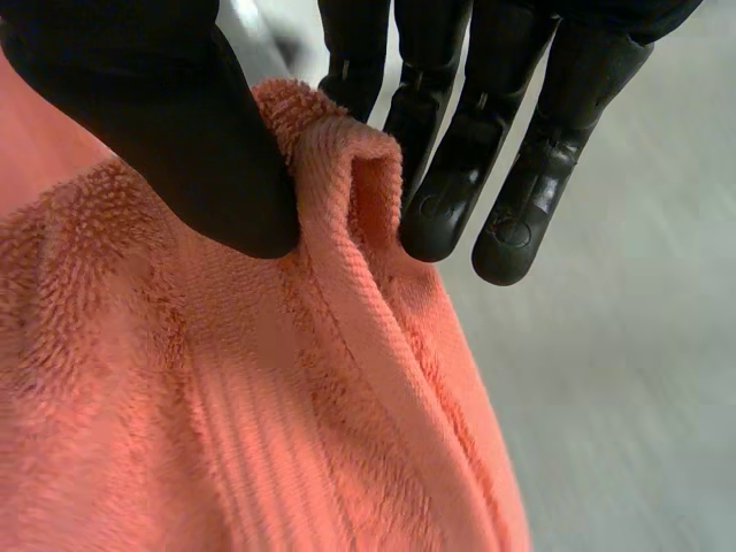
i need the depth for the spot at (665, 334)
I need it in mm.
Estimated at 538 millimetres.

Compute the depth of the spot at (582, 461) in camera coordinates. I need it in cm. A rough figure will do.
Roughly 51 centimetres.

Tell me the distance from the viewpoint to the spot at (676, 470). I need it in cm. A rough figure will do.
It's roughly 48 centimetres from the lens.

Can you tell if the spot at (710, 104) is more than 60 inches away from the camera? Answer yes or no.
no

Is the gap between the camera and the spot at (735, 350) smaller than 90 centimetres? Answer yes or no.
yes

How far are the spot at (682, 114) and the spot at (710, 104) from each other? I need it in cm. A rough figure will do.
About 4 centimetres apart.

